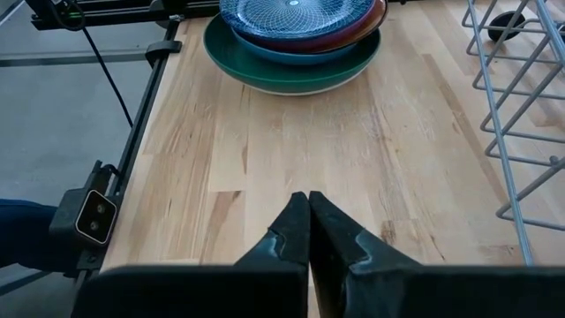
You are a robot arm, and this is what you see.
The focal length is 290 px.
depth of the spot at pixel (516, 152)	325 mm.
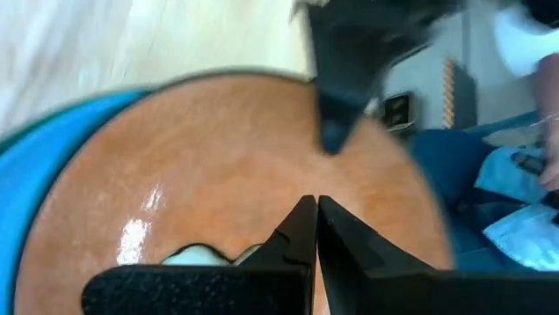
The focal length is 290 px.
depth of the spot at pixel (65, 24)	164 mm.
